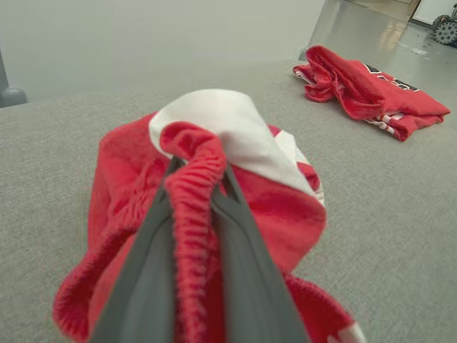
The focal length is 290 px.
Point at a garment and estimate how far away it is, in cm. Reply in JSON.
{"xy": [381, 101], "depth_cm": 34.8}
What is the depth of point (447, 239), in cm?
23.5
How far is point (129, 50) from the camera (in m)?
0.652
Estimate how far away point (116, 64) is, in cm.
65.4
